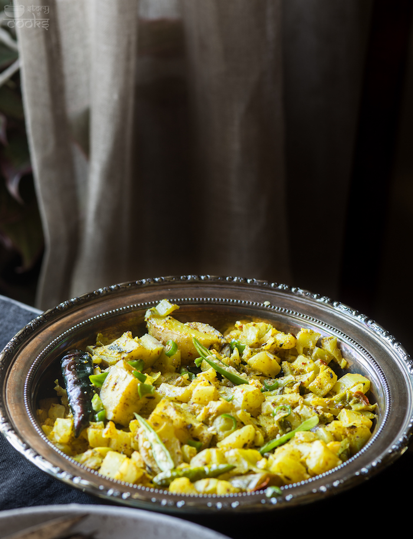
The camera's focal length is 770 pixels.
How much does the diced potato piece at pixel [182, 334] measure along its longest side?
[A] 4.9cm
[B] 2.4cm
A

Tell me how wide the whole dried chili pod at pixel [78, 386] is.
1.5cm

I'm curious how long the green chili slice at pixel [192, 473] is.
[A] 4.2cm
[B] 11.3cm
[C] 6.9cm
A

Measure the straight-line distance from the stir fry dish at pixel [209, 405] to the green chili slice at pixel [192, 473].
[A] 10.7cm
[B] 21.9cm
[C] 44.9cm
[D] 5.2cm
D

